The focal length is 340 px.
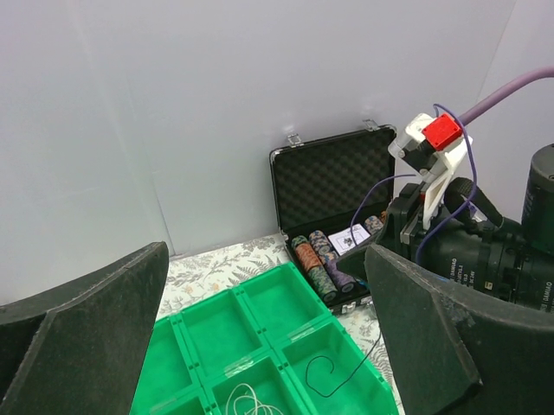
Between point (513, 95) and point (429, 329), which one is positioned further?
point (513, 95)

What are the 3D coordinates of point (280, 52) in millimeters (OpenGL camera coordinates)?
(18, 286, -611)

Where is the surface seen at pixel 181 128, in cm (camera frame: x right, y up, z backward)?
(-16.6, 15.4, -63.5)

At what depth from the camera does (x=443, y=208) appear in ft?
0.865

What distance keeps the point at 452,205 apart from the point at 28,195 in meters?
0.677

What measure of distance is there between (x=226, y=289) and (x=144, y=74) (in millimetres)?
448

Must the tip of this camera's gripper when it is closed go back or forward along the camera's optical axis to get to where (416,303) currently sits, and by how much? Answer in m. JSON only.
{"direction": "back", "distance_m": 0.050}

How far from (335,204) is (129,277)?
73.6cm

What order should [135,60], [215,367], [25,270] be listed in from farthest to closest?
[25,270]
[215,367]
[135,60]

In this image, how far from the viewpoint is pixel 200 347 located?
0.636 m

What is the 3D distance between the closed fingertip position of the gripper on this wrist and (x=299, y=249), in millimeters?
615

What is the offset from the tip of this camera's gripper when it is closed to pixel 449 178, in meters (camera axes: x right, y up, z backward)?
(0.124, 0.040, -0.082)

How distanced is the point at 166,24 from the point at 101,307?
0.549 metres

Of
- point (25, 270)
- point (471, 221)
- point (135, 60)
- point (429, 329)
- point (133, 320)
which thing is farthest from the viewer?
point (25, 270)

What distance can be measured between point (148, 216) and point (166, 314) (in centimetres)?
20.9

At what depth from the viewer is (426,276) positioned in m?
0.104

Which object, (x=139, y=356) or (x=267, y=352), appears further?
(x=267, y=352)

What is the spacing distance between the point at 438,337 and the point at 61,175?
26.69 inches

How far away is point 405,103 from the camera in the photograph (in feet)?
2.535

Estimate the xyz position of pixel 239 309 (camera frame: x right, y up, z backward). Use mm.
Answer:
(-58, -185, -639)

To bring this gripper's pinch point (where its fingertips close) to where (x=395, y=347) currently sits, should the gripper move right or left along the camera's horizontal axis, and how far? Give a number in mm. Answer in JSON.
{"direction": "right", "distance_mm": 44}

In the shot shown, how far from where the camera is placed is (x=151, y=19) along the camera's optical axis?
1.684 feet

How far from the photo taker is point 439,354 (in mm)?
86

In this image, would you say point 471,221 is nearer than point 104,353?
No

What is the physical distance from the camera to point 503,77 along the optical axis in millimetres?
753

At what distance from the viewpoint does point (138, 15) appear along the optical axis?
50.4cm

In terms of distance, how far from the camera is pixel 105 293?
0.093 m
